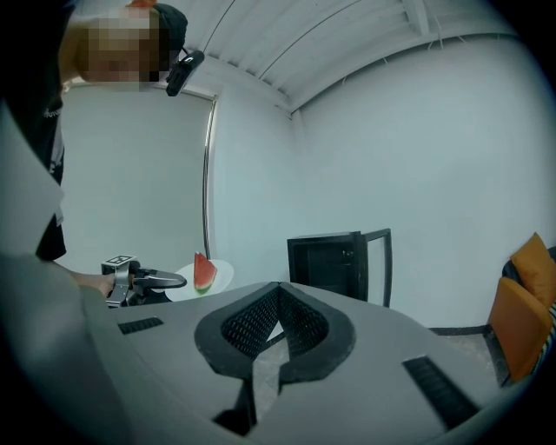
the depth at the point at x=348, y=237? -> 60.4 cm.
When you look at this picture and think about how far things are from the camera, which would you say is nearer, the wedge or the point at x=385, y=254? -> The wedge.
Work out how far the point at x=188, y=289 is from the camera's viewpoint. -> 22.0 cm.
